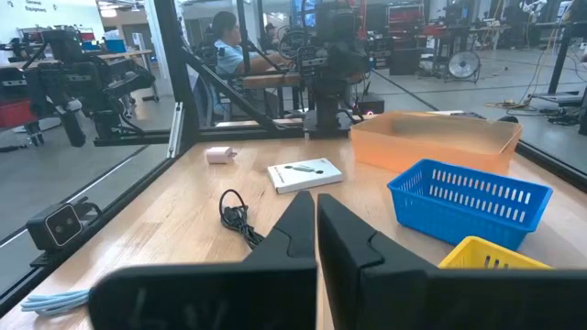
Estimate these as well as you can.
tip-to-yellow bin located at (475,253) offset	16 cm to the right, 12 cm down and 13 cm forward.
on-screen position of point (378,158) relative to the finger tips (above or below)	Above.
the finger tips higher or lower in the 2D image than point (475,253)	Higher.
